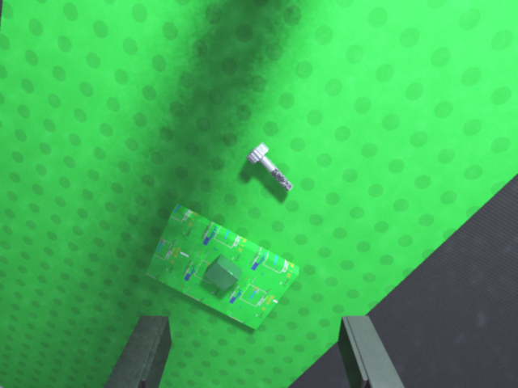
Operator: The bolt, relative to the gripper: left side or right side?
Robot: right
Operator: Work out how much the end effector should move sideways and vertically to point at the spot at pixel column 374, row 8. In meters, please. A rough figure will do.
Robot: 0.12 m right, 0.14 m up
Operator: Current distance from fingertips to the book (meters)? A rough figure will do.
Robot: 0.36 m
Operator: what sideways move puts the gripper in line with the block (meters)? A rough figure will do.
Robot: 0.05 m left
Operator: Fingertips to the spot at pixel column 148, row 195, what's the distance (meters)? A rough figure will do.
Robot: 0.38 m
